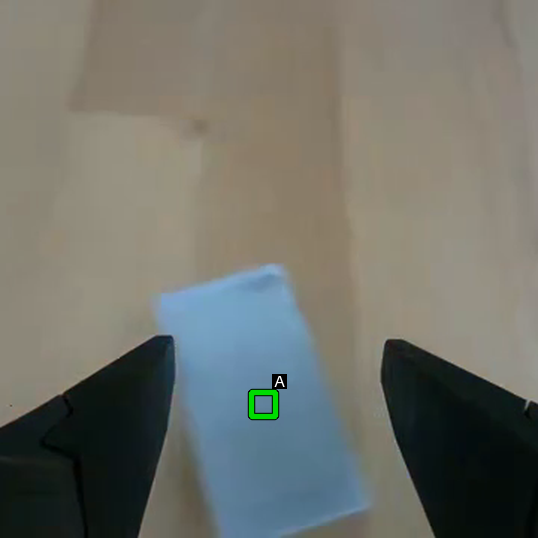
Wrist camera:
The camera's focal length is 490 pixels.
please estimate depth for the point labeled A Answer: 11.5 cm.
